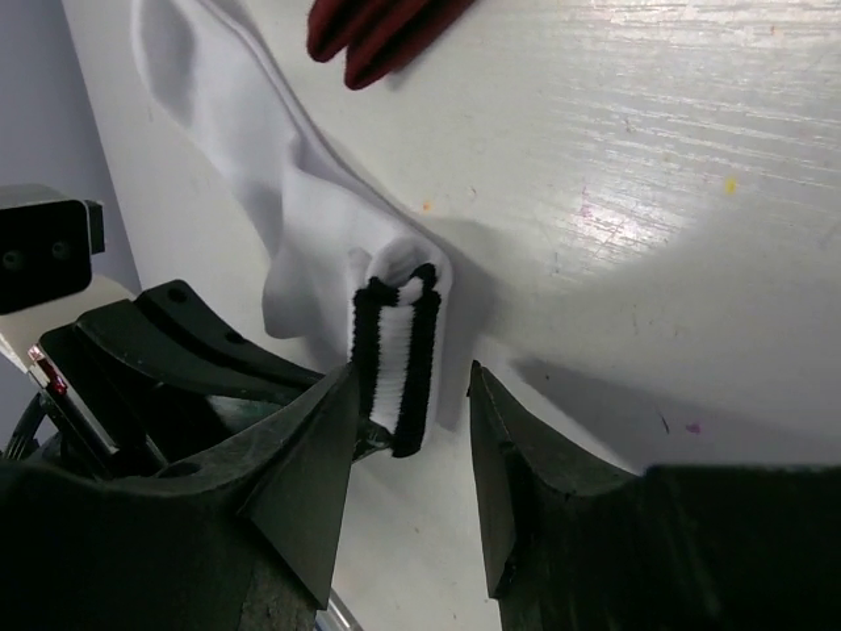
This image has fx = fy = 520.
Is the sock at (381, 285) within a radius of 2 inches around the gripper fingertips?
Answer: yep
